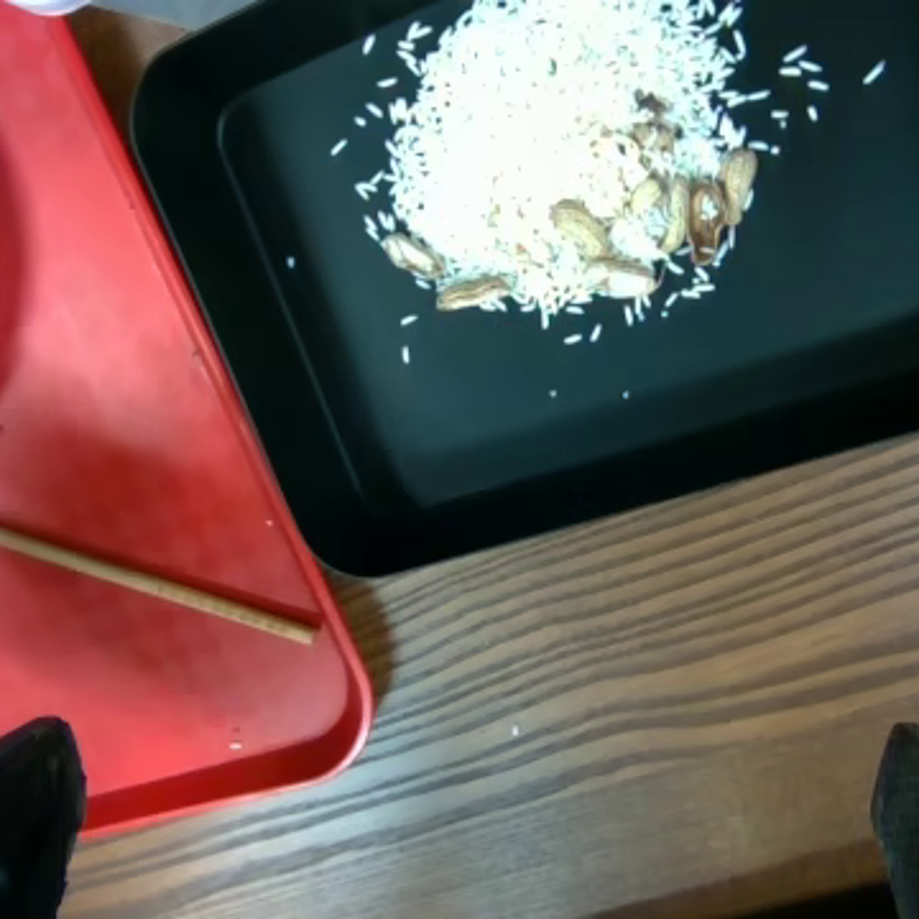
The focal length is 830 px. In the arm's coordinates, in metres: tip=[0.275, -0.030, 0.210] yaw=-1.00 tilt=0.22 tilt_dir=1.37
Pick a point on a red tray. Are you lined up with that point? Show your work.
Red tray: pixel (85, 442)
Spot straight below the gripper: (574, 390)
Gap right in the picture ~ -0.203 m
Gap up in the picture ~ -0.029 m
Picture right, in the arm's axes = (cos(yaw), sin(yaw)) = (cos(-1.00), sin(-1.00)) = (0.540, -0.841)
Picture up, in the arm's axes = (-sin(yaw), cos(yaw)) = (0.841, 0.540)
Move = gap right * picture right + gap up * picture up = -0.203 * (0.540, -0.841) + (-0.029) * (0.841, 0.540) = (-0.134, 0.155) m
Goal = tip + move = (0.275, -0.030) + (-0.134, 0.155) = (0.141, 0.125) m
Length of the move = sqrt((-0.134)**2 + 0.155**2) = 0.205 m
Lined up (within 0.02 m)? 0.205 >= 0.02, so no
